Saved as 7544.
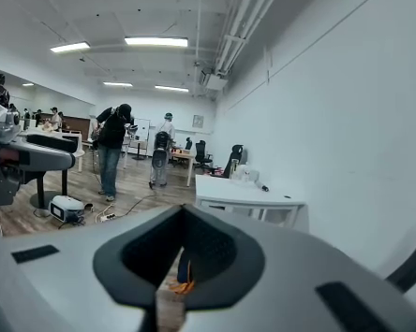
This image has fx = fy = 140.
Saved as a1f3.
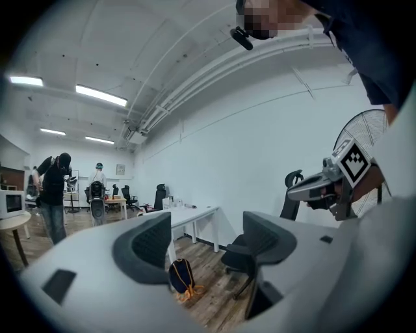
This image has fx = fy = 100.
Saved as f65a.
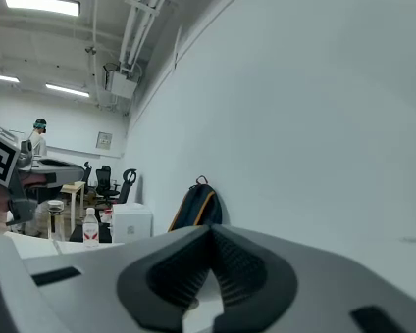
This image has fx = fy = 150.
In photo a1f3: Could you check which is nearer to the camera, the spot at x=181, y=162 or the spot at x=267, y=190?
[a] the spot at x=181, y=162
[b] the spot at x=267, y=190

b

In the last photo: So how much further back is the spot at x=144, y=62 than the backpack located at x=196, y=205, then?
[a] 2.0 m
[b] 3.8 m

a

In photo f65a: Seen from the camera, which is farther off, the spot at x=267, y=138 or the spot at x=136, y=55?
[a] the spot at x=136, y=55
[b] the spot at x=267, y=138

a

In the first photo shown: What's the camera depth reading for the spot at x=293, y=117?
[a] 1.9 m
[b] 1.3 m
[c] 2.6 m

b

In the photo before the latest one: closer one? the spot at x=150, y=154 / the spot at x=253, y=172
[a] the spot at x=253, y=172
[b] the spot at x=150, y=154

a

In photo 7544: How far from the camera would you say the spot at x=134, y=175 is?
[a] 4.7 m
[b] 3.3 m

b

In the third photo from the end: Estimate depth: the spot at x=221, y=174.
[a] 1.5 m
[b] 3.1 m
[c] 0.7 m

b

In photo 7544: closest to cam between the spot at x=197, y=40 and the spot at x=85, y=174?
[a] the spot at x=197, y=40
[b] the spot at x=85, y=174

a

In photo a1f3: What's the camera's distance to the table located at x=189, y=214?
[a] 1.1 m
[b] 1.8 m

a

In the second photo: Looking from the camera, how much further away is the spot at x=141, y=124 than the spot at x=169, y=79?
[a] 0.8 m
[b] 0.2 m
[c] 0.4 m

a

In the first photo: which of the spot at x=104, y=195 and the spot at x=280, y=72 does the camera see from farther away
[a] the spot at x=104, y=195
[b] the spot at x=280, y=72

a

